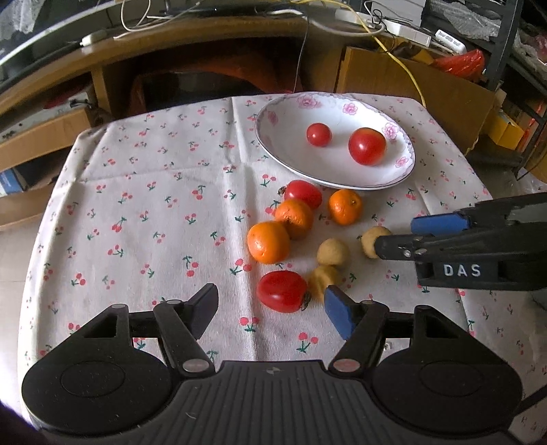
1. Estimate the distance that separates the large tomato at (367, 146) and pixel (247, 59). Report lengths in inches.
Around 12.1 inches, point to point.
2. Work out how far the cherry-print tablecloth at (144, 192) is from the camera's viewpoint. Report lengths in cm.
Depth: 24.2 centimeters.
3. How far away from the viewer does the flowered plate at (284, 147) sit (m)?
Roughly 0.273 meters.
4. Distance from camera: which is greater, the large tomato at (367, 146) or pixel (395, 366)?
The large tomato at (367, 146).
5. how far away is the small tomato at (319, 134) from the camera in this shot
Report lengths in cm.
Roughly 26.7 centimeters.
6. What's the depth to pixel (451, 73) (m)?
0.352 meters from the camera.
